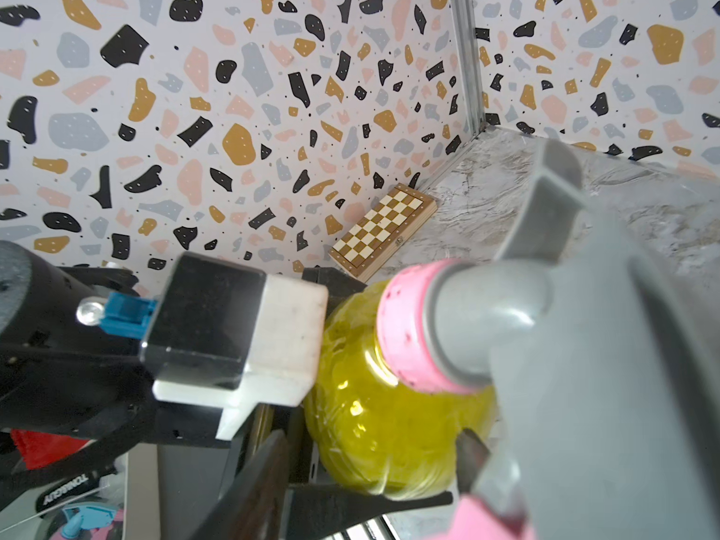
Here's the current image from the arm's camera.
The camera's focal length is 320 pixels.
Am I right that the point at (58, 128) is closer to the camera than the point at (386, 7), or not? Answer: yes
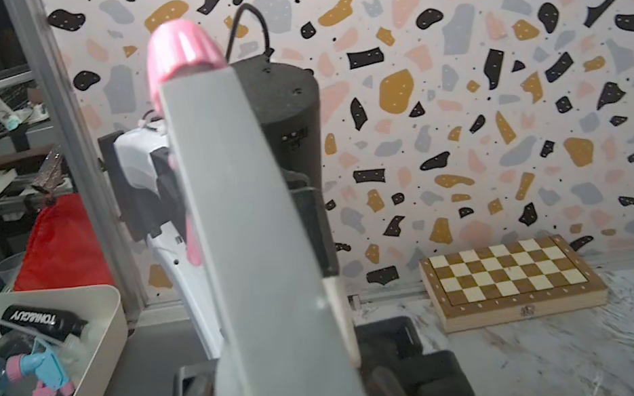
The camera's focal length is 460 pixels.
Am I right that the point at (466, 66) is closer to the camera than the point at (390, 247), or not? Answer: yes
